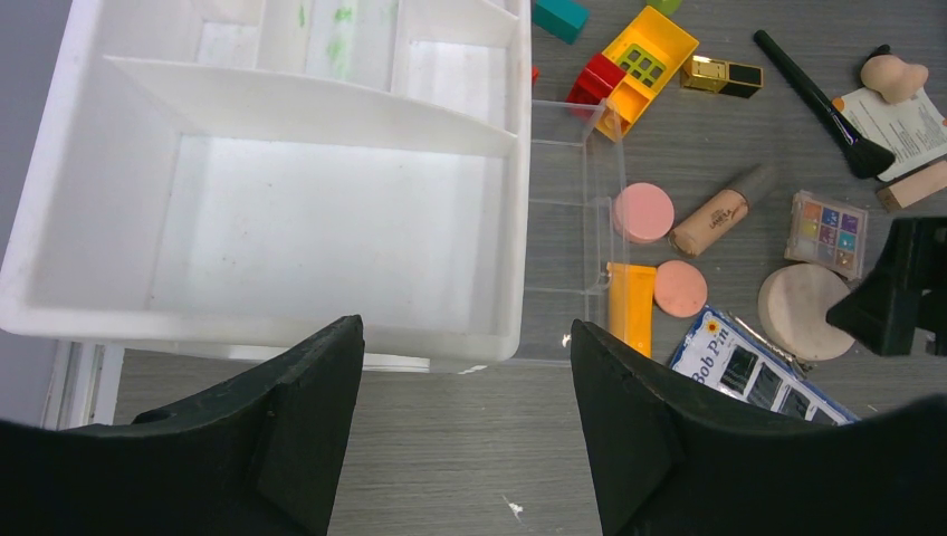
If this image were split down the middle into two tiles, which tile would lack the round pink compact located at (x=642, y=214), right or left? left
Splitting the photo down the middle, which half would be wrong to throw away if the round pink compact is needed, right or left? right
